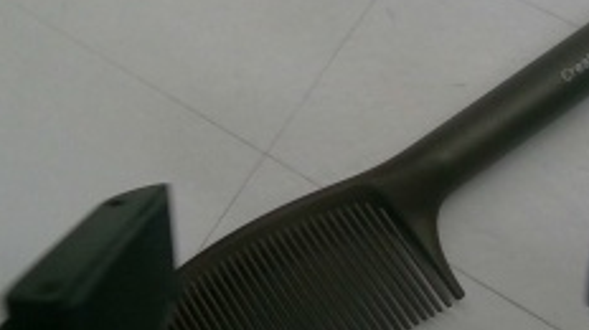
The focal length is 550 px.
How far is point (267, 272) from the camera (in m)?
0.161
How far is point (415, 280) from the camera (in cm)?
16.4
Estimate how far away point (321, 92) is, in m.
0.185
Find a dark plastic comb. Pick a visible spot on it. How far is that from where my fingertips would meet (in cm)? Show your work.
Where the fingertips would meet: pixel (375, 222), depth ≈ 11.2 cm
Dark plastic comb: pixel (331, 272), depth ≈ 16.3 cm
Ahead = object depth − fingertip depth = 16.3 − 11.2 = 5.1 cm
Right of the fingertips ≈ -0.9 cm
Down from the fingertips ≈ 1.8 cm
Distance = √(ahead² + right² + down²) = √(5.1² + (-0.9)² + 1.8²) = 5.5 cm
